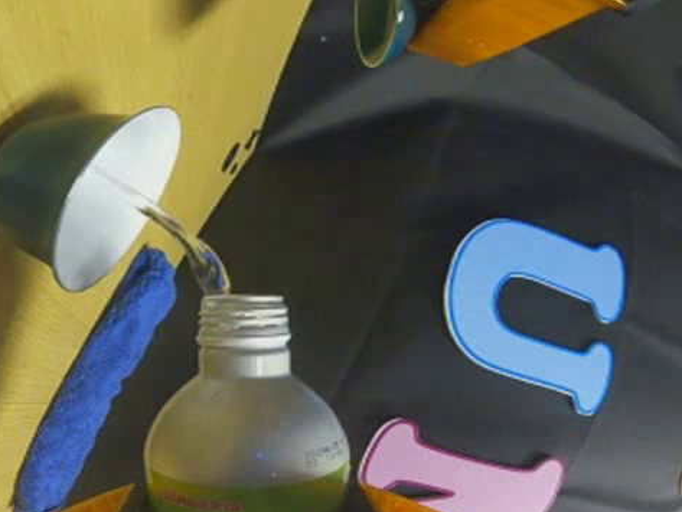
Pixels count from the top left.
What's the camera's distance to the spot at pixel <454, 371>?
54.8 centimeters
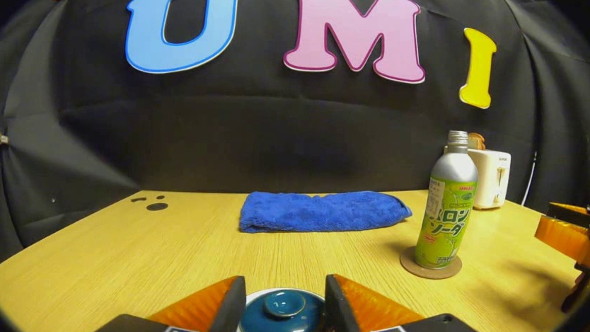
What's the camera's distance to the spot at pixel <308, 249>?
29.9 centimeters
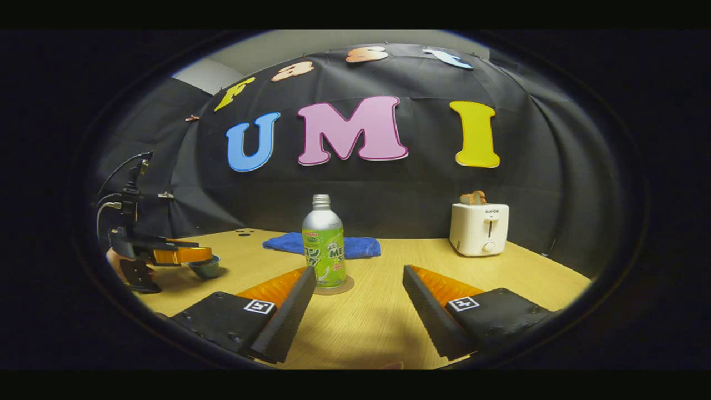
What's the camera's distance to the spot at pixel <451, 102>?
44.3 centimeters
